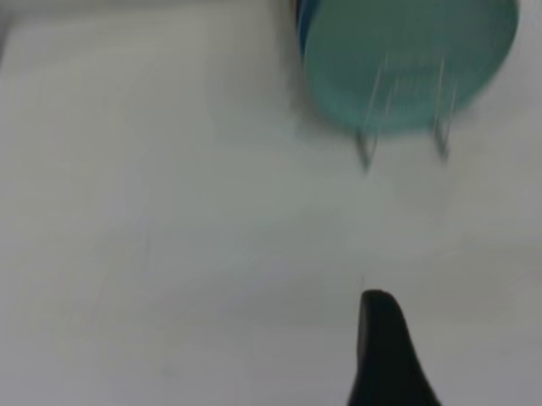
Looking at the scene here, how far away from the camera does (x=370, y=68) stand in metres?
0.517

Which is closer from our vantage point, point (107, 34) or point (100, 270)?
point (100, 270)

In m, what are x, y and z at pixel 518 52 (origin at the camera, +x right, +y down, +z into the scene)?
(0.275, -0.179, 0.596)

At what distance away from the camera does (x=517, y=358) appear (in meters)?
0.423

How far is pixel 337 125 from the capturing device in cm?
56.3

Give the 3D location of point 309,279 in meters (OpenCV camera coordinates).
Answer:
(0.030, 0.064, 0.471)

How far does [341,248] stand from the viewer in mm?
485

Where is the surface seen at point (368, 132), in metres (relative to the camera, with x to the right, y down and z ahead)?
(0.098, -0.082, 0.552)

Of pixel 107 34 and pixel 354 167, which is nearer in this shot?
pixel 354 167

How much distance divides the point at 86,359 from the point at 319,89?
13.05 inches

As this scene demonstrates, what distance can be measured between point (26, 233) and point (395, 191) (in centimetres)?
36.6

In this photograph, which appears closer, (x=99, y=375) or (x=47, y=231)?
(x=99, y=375)

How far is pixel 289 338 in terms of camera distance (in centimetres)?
44.3

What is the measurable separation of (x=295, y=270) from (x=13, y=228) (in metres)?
0.284

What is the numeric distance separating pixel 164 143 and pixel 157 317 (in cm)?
19.9

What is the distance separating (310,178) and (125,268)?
0.659 ft

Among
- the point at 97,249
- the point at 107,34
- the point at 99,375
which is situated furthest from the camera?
the point at 107,34

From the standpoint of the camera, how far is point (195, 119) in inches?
22.85

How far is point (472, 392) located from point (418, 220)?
15.9 cm

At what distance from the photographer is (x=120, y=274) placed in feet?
1.596

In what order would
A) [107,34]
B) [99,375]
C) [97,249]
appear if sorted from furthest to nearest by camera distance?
1. [107,34]
2. [97,249]
3. [99,375]

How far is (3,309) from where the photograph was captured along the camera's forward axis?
0.474 m

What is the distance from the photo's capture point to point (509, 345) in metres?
0.428
